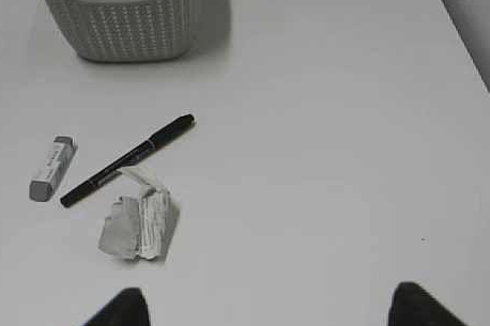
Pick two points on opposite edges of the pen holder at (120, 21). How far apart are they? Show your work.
Physical span ≈ 12.9 cm
Edge pixels: (56, 21), (197, 21)
Span in pixels = 197 - 56 = 141 px
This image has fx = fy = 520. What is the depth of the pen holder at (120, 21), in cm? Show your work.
Distance = focal length · physical span / span in pixels = 520 · 12.9 / 141 = 47.6 cm
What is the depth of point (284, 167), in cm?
44.9
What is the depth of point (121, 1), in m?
0.46
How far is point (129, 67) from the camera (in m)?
0.53
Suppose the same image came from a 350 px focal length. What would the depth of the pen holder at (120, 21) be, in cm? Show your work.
Distance = focal length · physical span / span in pixels = 350 · 12.9 / 141 = 32.0 cm
